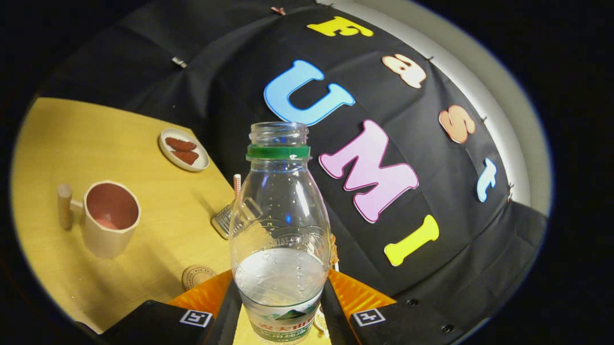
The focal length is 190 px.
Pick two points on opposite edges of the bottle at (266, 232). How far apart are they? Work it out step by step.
Actual size ≈ 5.8 cm
Edges: (228, 236), (329, 227)
Size in pixels = √((329 − 228)² + (236 − 227)²) = 101 px
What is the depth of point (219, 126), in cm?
73.5
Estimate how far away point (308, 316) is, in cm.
10.7
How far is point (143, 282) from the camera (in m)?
0.18
